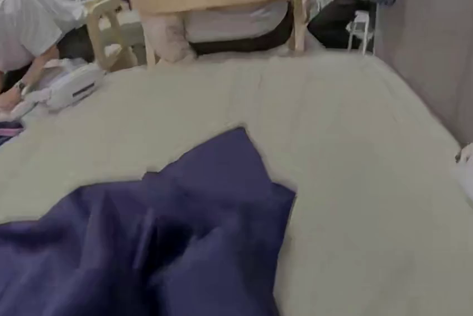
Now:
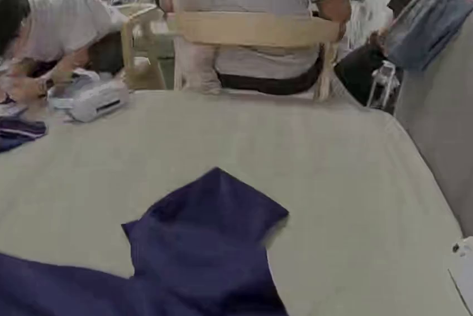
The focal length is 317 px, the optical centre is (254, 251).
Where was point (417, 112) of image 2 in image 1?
[395, 43]
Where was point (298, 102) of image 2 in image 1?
[274, 54]
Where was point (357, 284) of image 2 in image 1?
[361, 204]
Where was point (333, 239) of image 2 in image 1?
[329, 166]
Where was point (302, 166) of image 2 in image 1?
[287, 107]
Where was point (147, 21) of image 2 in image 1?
[112, 13]
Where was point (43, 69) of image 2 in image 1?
[14, 79]
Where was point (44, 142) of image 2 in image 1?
[24, 138]
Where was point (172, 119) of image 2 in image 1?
[149, 90]
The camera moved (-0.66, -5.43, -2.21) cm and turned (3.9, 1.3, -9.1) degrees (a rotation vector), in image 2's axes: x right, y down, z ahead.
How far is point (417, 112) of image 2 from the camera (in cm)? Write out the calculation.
In image 1: (395, 43)
Lens distortion: too large to triangulate
Depth ≈ 65.8 cm
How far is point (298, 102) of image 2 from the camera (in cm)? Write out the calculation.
In image 1: (274, 54)
Lens distortion: too large to triangulate
Depth ≈ 86.0 cm
